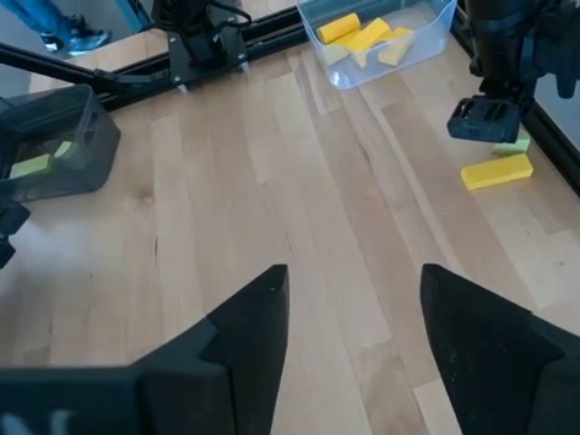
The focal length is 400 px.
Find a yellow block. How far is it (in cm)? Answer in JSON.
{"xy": [503, 170], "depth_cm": 44.9}
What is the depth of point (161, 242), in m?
0.502
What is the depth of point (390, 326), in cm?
39.8
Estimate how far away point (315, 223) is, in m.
0.473
